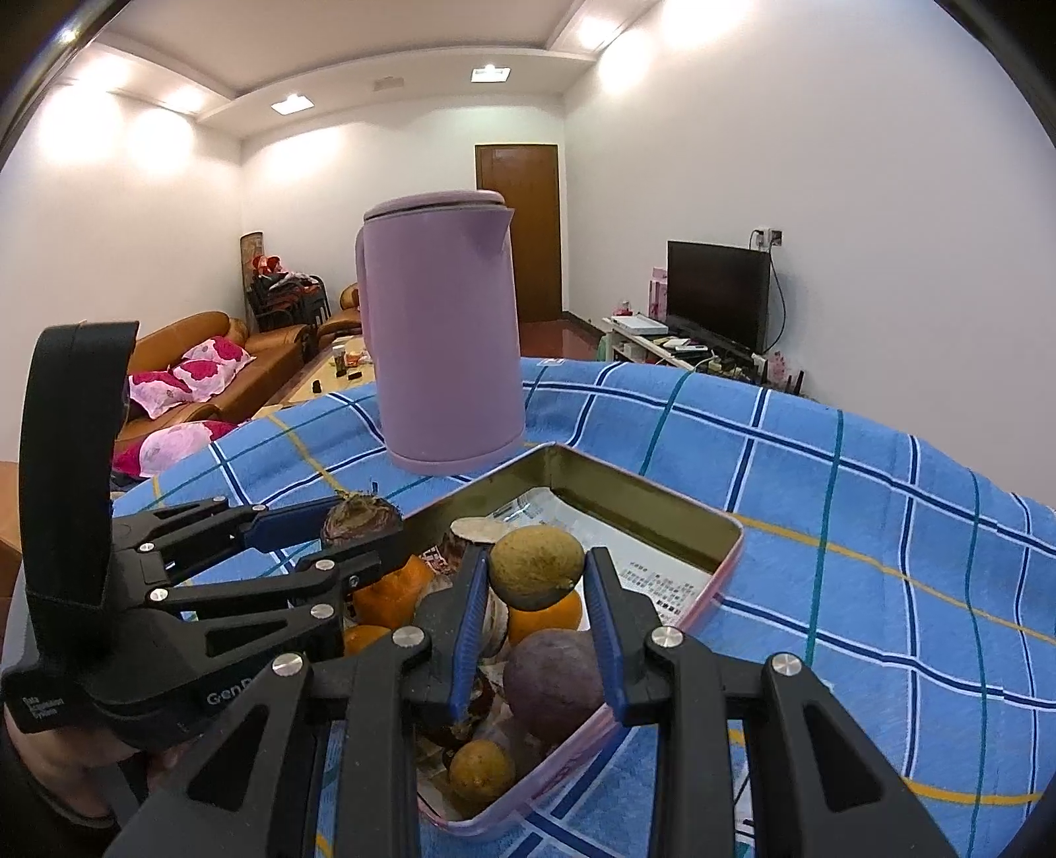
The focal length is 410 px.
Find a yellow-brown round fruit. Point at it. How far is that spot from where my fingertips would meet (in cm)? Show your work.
Where the fingertips would meet: pixel (536, 566), depth ~ 12.9 cm
Yellow-brown round fruit: pixel (536, 564), depth ~ 11.0 cm
Forward = object depth - fingertip depth = 11.0 - 12.9 = -1.9 cm
Right of the fingertips ~ 0.0 cm
Down from the fingertips ~ -0.6 cm
Total distance = sqrt(forward**2 + right**2 + down**2) = sqrt((-1.9)**2 + 0.0**2 + (-0.6)**2) = 2.0 cm
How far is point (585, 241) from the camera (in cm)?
342.5
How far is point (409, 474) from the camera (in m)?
0.34
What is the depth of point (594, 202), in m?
3.04
